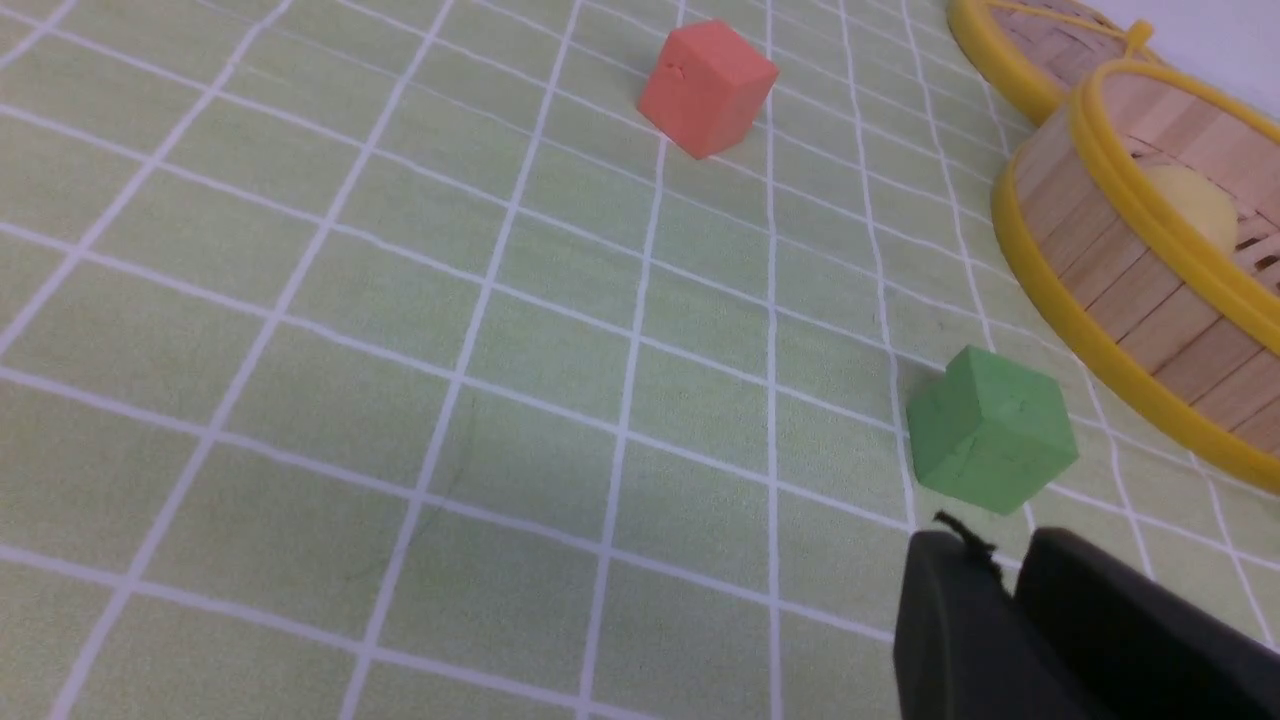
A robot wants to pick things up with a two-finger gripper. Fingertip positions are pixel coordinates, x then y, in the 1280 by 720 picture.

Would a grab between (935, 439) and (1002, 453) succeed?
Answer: No

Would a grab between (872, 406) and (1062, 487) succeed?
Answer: Yes

